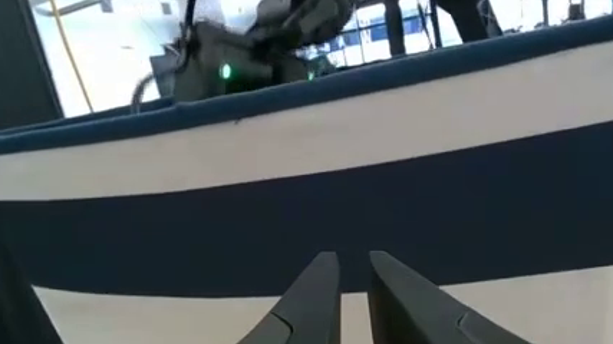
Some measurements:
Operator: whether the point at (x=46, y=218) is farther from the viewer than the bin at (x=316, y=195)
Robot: Yes
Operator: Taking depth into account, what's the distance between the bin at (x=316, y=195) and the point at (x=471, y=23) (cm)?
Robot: 46.5 centimeters
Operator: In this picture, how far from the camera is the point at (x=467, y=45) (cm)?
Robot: 17.0 centimeters
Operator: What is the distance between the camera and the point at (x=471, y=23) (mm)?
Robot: 576 millimeters
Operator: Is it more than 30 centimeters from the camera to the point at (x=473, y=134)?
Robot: No
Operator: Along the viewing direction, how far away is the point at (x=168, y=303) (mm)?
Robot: 257 millimeters
